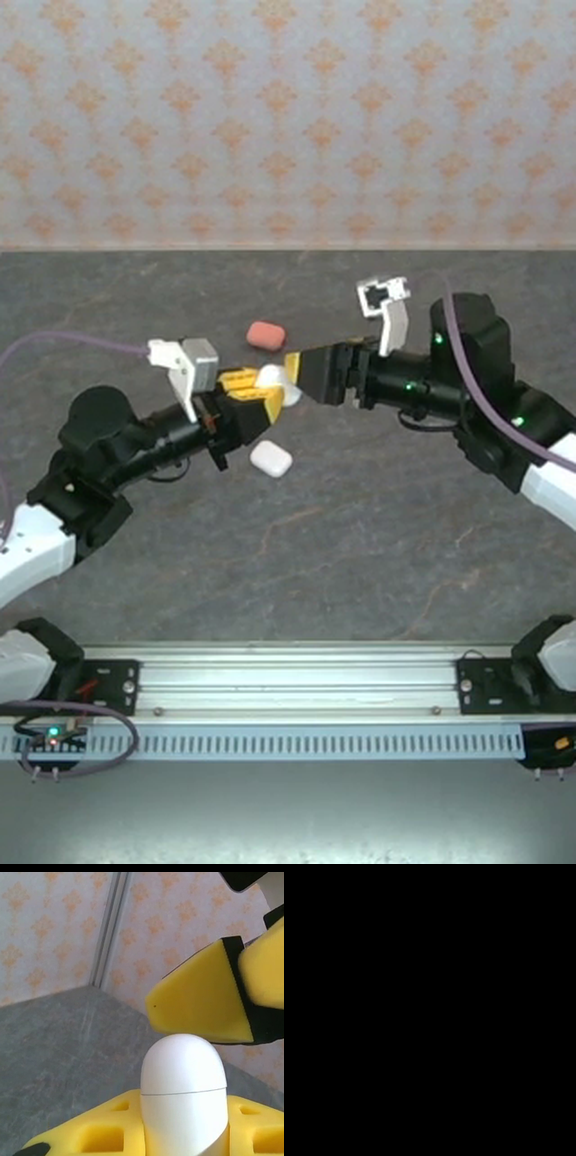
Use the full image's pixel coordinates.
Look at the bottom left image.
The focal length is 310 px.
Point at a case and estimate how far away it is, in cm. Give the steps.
Position in the image: (183, 1109)
Edge pixels: (141, 1111), (227, 1108)
Span in pixels = √((227 - 141)² + (1111 - 1108)²) = 86 px
Physical span ≈ 2.0 cm
Distance from the camera = focal length × physical span / span in pixels = 310 × 2.0 / 86 = 7.2 cm
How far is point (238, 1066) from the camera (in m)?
0.781
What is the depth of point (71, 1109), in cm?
46.1
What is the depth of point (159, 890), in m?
0.780
